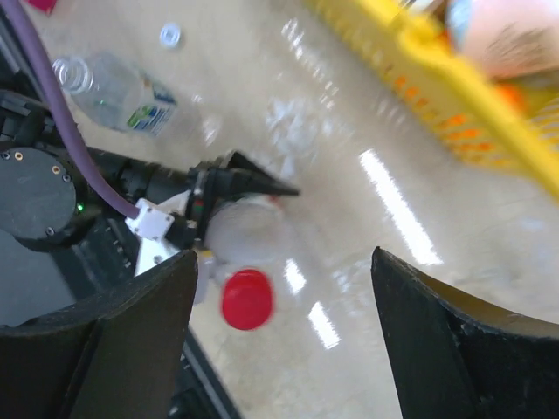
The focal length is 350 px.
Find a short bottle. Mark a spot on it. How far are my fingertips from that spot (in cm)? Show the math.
Where the fingertips would meet: pixel (283, 256), depth ≈ 14.9 cm
Short bottle: pixel (118, 94), depth ≈ 32.1 cm
Ahead = object depth − fingertip depth = 32.1 − 14.9 = 17.2 cm
Right of the fingertips ≈ -15.7 cm
Down from the fingertips ≈ -13.1 cm
Total distance = √(ahead² + right² + down²) = √(17.2² + (-15.7)² + (-13.1)²) = 26.7 cm
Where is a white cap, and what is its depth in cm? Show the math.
Position in the image: (170, 35)
Edges: (170, 24), (170, 48)
Apparent size = 48 − 24 = 24 px
Actual size ≈ 3.3 cm
Depth = focal length × actual size ÷ apparent size = 350 × 3.3 ÷ 24 = 48.1 cm
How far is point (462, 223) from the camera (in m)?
0.413
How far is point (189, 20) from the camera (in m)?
0.462
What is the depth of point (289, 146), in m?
0.448
